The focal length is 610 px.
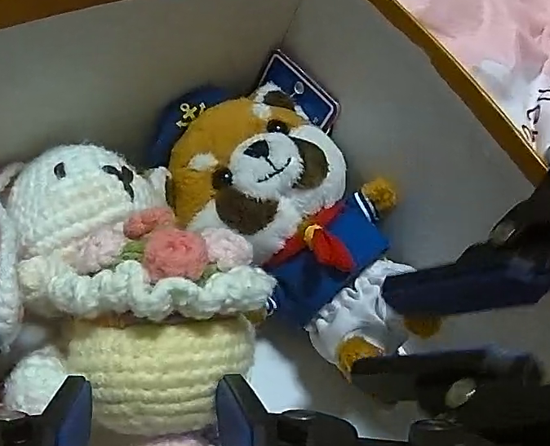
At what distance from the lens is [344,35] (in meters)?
0.226

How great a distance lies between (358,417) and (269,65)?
151mm

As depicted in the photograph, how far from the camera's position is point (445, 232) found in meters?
0.225

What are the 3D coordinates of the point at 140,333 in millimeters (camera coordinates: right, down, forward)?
(-35, 29, 156)

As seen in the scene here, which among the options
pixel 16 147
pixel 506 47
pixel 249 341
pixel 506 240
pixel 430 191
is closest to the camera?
pixel 506 240

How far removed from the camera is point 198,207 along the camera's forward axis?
0.219 meters

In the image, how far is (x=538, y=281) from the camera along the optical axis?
146 mm

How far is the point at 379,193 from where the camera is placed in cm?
23.5

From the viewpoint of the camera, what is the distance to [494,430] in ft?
0.392

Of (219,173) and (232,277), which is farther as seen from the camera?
(219,173)

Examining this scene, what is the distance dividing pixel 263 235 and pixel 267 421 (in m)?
0.106

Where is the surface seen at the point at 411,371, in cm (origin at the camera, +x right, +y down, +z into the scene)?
(4.1, 4.2, 17.0)

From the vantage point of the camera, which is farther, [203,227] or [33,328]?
[203,227]

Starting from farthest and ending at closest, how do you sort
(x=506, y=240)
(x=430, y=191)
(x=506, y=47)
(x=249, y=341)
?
1. (x=506, y=47)
2. (x=430, y=191)
3. (x=249, y=341)
4. (x=506, y=240)

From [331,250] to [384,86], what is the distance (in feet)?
0.212

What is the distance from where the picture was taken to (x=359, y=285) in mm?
221

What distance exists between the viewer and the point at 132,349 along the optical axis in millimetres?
155

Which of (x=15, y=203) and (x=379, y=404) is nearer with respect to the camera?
(x=15, y=203)

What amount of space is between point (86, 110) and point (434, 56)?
0.124 m

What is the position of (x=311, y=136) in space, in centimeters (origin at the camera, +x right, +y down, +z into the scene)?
(1.4, -3.3, 23.0)

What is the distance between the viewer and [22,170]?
0.670ft

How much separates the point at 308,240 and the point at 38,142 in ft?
0.336

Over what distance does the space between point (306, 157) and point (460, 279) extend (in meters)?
0.079
